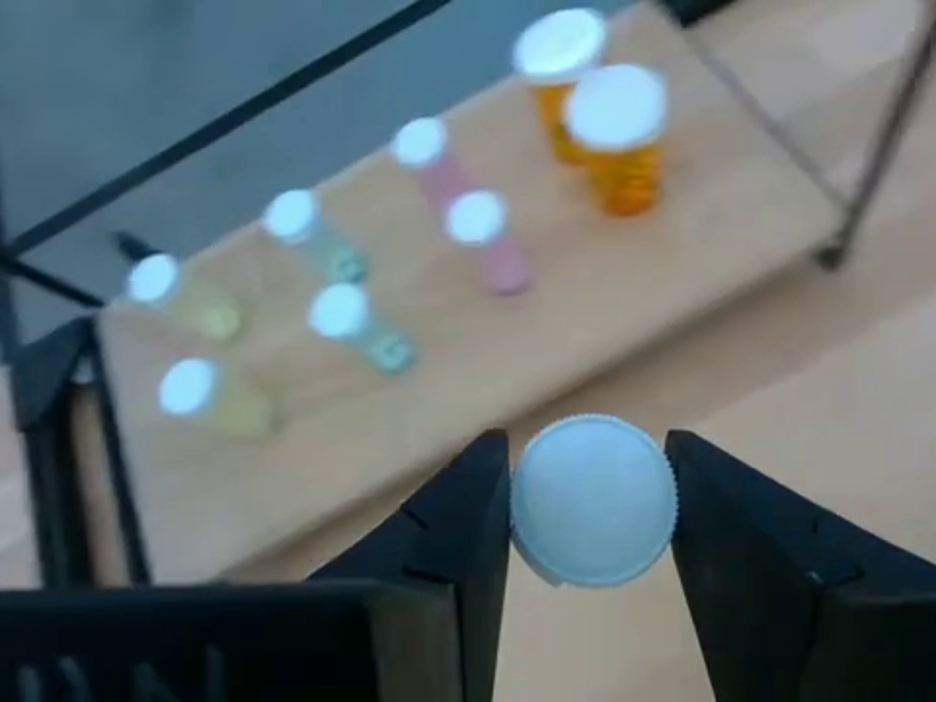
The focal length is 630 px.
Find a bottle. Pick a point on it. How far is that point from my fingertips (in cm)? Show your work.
Where the fingertips would meet: at (588, 467), depth ≈ 11.0 cm
Bottle: at (587, 502), depth ≈ 9.6 cm
Ahead = object depth - fingertip depth = 9.6 - 11.0 = -1.4 cm
Right of the fingertips ≈ -0.1 cm
Down from the fingertips ≈ 0.3 cm
Straight-line distance = √(ahead² + right² + down²) = √((-1.4)² + (-0.1)² + 0.3²) = 1.4 cm
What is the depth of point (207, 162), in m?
1.64
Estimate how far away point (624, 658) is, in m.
0.31
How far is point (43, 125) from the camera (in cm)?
184.7
